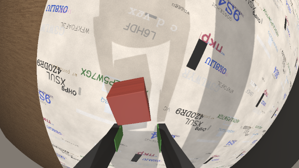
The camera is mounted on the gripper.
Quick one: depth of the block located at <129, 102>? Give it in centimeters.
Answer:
About 9.4 cm from the camera.
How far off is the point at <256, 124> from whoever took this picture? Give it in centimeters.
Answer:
Roughly 20.1 cm.
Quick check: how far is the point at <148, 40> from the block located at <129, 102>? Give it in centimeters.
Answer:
My estimate is 6.3 cm.
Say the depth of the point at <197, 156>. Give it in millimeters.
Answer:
212 mm or so.
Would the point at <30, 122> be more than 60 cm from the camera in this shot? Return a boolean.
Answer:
true
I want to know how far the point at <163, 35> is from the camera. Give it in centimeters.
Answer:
Somewhere near 10.6 cm.
